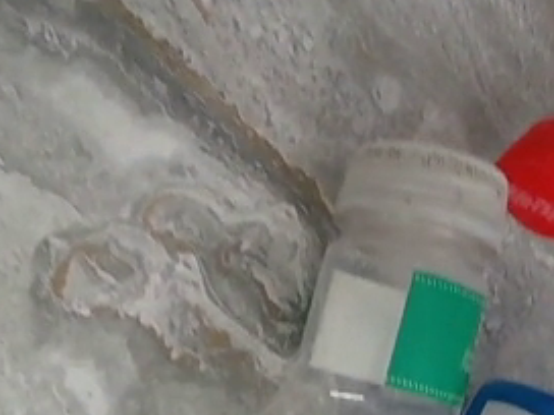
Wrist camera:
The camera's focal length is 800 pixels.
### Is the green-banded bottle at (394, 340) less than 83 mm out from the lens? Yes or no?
No

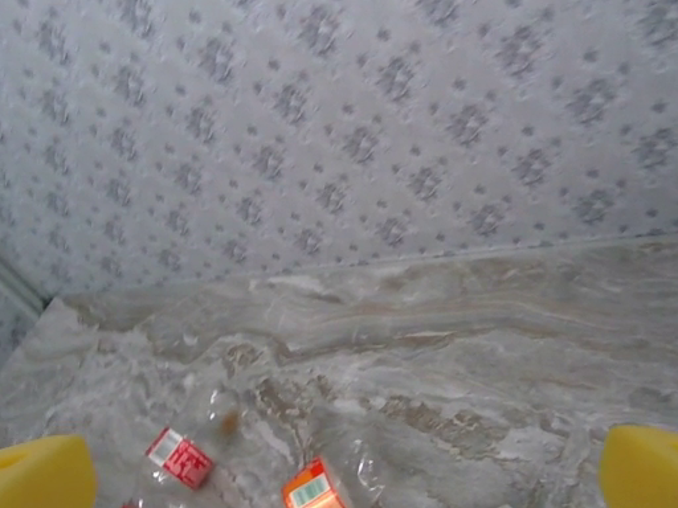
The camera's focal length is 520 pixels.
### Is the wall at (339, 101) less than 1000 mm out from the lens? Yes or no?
Yes

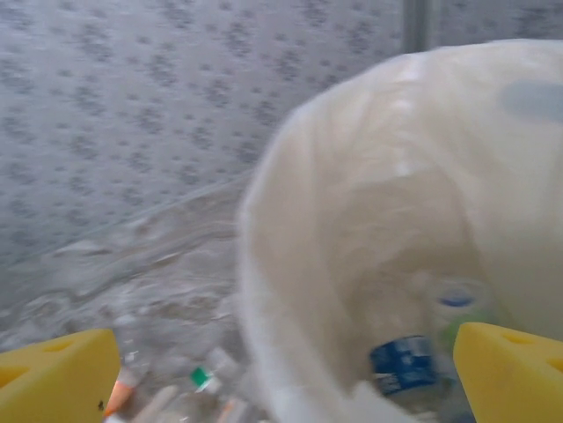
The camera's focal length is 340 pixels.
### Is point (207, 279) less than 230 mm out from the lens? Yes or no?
No

